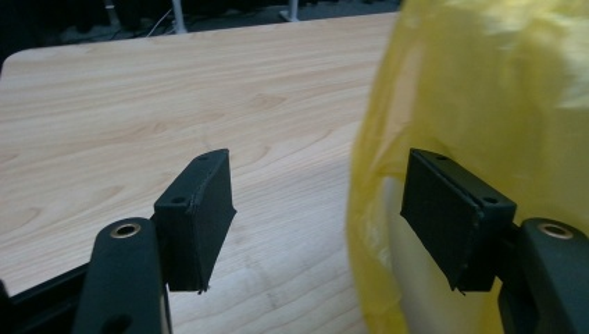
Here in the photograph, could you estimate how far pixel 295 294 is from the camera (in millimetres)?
178

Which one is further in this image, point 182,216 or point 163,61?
point 163,61

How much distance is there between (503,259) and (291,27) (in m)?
0.446

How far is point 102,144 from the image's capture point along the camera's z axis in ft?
0.809

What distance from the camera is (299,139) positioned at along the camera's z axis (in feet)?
0.895

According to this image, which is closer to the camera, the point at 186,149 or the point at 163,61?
the point at 186,149

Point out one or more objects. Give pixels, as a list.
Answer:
- yellow bag [479,105]

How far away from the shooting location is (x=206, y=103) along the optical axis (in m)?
0.298

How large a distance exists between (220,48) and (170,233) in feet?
1.175

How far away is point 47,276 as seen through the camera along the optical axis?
171 mm

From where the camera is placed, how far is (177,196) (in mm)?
75

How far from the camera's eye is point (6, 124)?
0.251m

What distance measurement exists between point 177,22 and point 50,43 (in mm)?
688

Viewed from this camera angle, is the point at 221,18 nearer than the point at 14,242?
No

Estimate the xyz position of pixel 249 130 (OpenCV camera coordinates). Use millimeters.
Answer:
(-41, -34, 276)

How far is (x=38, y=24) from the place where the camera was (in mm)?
1165

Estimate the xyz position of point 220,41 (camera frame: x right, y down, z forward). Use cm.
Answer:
(-9.8, -16.5, 39.5)

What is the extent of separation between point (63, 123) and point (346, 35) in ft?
1.213
